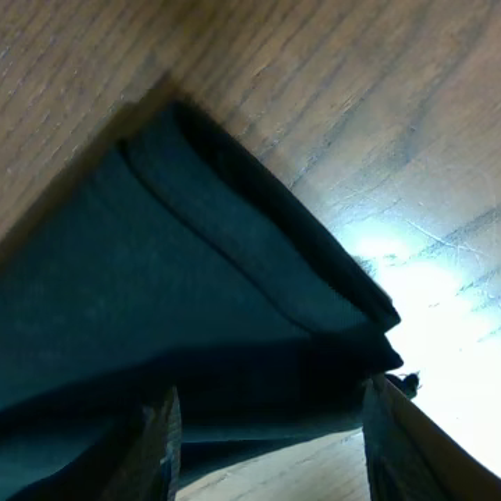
distance gripper fingertips→the black garment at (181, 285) (cm)? Return JSON. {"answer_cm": 8.8}
